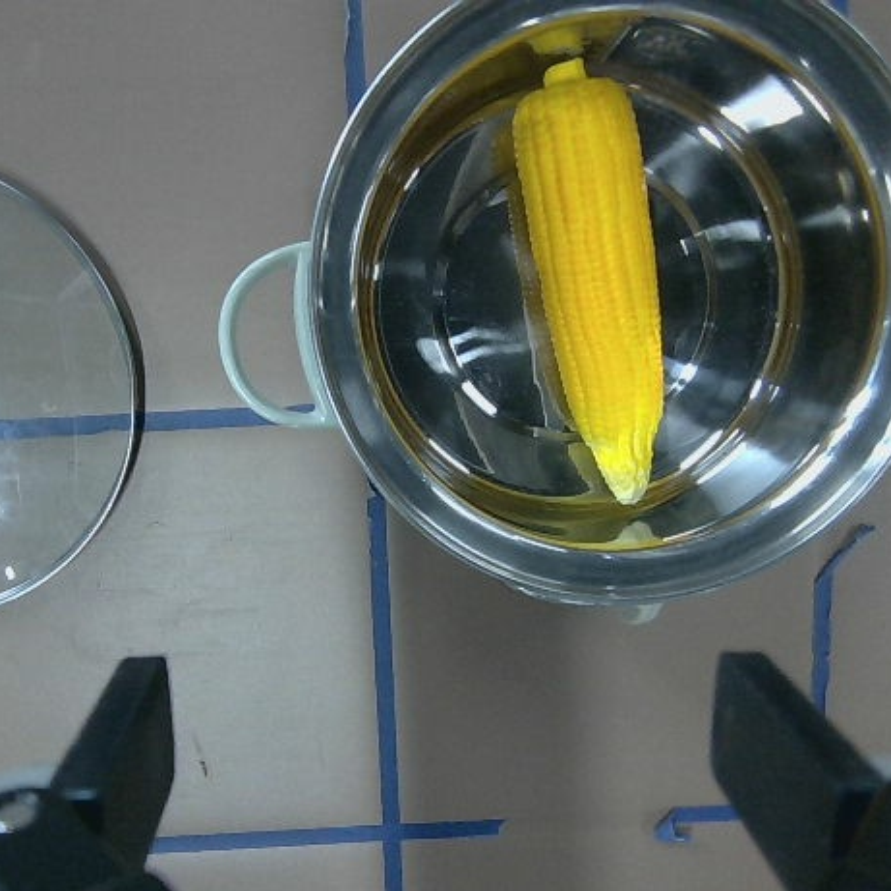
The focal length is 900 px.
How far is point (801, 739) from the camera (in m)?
0.116
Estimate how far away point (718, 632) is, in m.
0.489
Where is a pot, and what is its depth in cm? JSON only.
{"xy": [804, 232], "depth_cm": 38.3}
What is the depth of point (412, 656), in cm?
48.9
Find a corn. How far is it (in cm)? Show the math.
Pixel: (576, 134)
Edge pixels: (562, 65), (638, 499)
Apparent span = √((638 − 562)² + (499 − 65)²) = 441 px
Physical span ≈ 18.6 cm
Distance = focal length × physical span ÷ apparent span = 900 × 18.6 ÷ 441 = 38.0 cm
